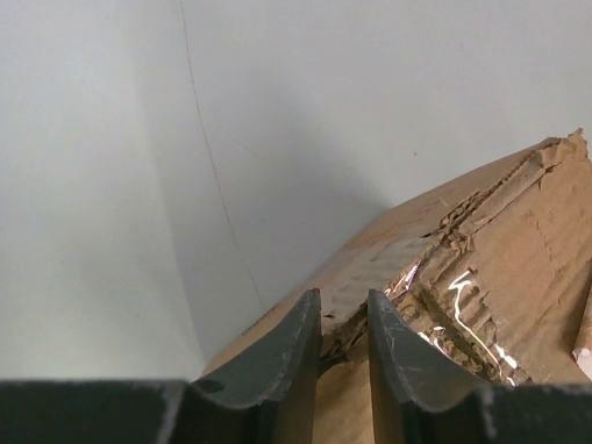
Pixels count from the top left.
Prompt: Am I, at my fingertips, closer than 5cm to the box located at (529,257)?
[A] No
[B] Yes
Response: [A]

